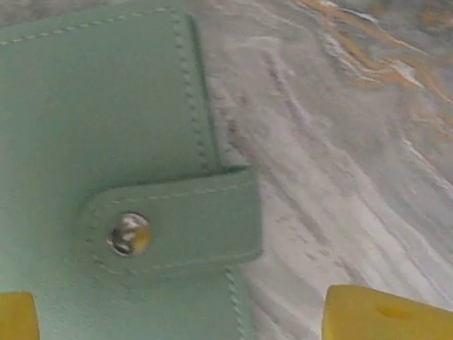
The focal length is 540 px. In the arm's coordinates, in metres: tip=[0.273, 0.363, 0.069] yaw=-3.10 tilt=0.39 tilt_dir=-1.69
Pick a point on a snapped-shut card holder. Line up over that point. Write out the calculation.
Snapped-shut card holder: pixel (52, 195)
Where the gripper would land: (171, 255)
Gap right in the picture ~ -0.027 m
Gap up in the picture ~ 0.015 m
Picture right, in the arm's axes = (cos(yaw), sin(yaw)) = (cos(-3.10), sin(-3.10)) = (-0.999, -0.042)
Picture up, in the arm's axes = (-sin(yaw), cos(yaw)) = (0.042, -0.999)
Move = gap right * picture right + gap up * picture up = -0.027 * (-0.999, -0.042) + 0.015 * (0.042, -0.999) = (0.028, -0.014) m
Target = tip + move = (0.273, 0.363) + (0.028, -0.014) = (0.301, 0.349) m
Distance to move = sqrt(0.028**2 + (-0.014)**2) = 0.031 m
Lined up to begin with (within 0.02 m)? 0.031 >= 0.02, so no
